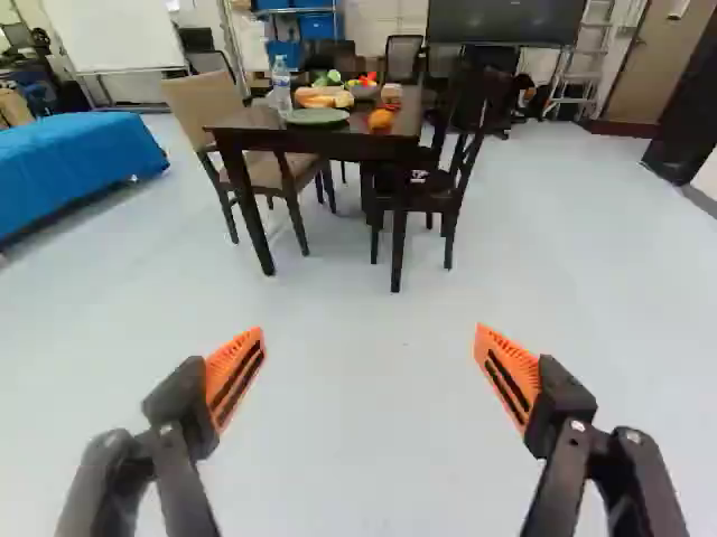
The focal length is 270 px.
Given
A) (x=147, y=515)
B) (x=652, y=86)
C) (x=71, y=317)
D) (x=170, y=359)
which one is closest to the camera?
(x=147, y=515)

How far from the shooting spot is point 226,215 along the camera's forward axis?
4.887 ft

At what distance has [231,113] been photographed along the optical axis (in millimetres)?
1368

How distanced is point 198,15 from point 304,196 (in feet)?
13.699

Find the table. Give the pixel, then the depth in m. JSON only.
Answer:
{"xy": [252, 121], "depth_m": 0.963}

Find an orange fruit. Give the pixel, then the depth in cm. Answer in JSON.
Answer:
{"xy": [381, 119], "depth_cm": 89.6}

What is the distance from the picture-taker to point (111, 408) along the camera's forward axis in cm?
90.9

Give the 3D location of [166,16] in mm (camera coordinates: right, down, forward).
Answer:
(-2887, -3778, 3566)

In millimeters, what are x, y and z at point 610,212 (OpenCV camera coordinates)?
(1799, -521, 1952)

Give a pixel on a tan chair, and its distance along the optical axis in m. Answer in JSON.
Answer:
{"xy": [202, 106], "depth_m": 1.195}

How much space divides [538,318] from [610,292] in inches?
18.73

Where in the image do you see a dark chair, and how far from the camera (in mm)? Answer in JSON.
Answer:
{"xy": [431, 199], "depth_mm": 1209}

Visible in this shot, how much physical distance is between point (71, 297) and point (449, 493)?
74.71 inches

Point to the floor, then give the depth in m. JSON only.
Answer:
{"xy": [336, 336], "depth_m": 1.138}

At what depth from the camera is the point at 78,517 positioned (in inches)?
2.91

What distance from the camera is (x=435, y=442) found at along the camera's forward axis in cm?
84.8

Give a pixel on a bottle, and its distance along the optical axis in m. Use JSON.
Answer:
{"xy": [281, 87], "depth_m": 0.995}

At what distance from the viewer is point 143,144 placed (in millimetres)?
2271

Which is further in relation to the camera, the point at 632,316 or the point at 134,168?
the point at 134,168

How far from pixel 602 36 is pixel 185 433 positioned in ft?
18.757

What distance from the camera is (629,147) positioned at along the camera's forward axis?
324.0 centimetres

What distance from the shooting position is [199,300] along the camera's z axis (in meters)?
1.285

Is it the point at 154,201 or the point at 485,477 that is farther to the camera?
the point at 154,201
